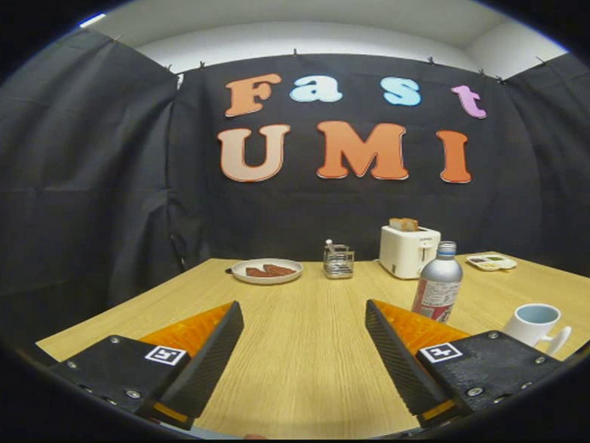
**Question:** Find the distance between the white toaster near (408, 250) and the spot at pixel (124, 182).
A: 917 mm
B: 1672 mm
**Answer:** A

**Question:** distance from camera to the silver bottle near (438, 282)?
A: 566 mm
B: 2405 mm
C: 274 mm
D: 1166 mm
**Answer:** C

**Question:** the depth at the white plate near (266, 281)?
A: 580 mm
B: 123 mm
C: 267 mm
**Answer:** A

